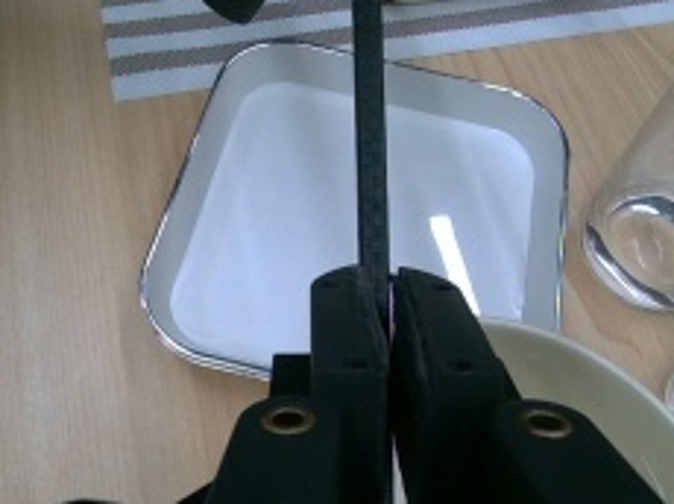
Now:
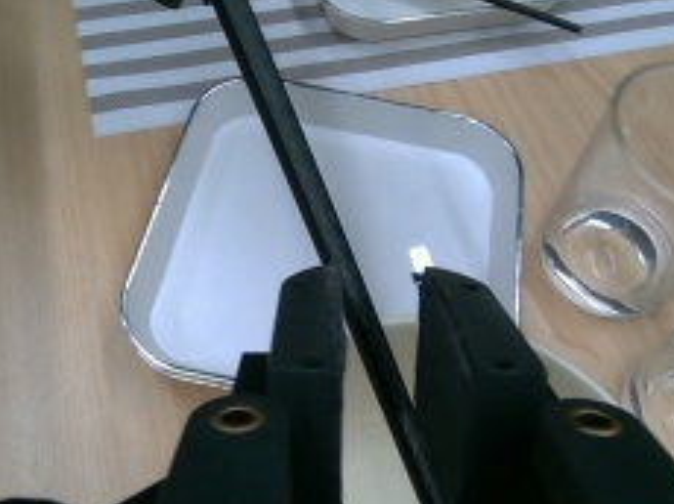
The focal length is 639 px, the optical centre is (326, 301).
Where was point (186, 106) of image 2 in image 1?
[212, 71]
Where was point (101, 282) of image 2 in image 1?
[119, 257]
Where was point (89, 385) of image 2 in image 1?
[106, 365]
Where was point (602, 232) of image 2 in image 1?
[649, 218]
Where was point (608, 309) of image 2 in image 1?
[650, 300]
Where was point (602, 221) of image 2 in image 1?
[650, 206]
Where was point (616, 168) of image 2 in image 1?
out of view
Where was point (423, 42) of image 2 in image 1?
[463, 6]
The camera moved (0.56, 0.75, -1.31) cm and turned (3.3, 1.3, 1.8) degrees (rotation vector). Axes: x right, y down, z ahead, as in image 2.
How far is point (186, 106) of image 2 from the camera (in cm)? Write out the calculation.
Match in image 1: (212, 71)
Lens distortion: small
With the camera's turn undone = (212, 71) rotated by (-3.3, -1.3, -1.8) degrees = (193, 115)
Parallax in y = 115 − 106 = 9 px, too small to triangulate
Depth by eye ≈ 31.4 cm
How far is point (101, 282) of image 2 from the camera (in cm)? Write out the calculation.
Match in image 1: (119, 257)
Lens distortion: small
With the camera's turn undone = (119, 257) rotated by (-3.3, -1.3, -1.8) degrees = (103, 300)
Parallax in y = 300 − 282 = 18 px
Pixels from centre = 300 − 301 = -1 px
Depth = (focal length × move down − pixels from centre × move ahead) ÷ parallax = (639 × 0.75 − (-1) × (-1.31)) ÷ 18 = (479.25 − 1.31) ÷ 18 = 477.94 ÷ 18 = 26.6 cm
